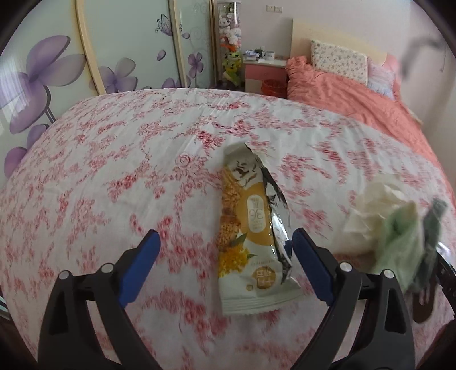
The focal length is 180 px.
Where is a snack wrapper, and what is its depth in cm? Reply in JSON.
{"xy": [255, 281], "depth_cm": 10.2}
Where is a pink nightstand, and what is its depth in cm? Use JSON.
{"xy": [260, 71], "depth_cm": 142.2}
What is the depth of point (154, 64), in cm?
88.3
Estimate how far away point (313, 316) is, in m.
0.092
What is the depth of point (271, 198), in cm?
13.7
